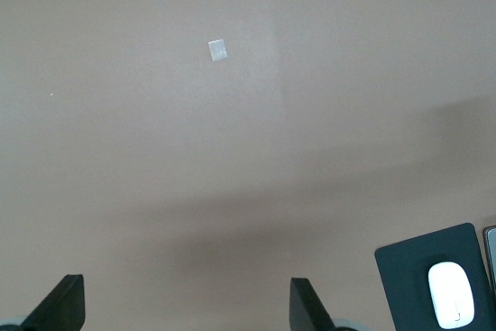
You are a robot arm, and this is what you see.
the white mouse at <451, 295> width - 2.3 in
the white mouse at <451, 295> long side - 4.2 in
